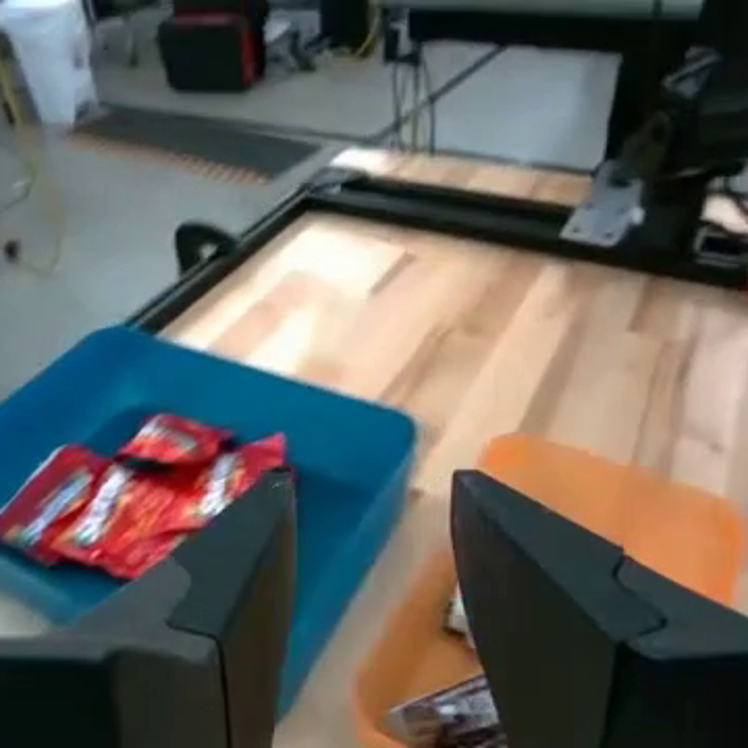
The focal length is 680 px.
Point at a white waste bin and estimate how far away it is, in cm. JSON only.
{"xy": [55, 59], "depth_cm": 378.3}
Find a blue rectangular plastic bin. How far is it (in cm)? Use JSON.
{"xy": [125, 377], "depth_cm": 50.7}
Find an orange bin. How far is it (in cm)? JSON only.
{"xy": [678, 528], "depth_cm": 34.5}
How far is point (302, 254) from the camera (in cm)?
68.7
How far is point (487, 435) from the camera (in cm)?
46.7
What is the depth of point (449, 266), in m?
0.643
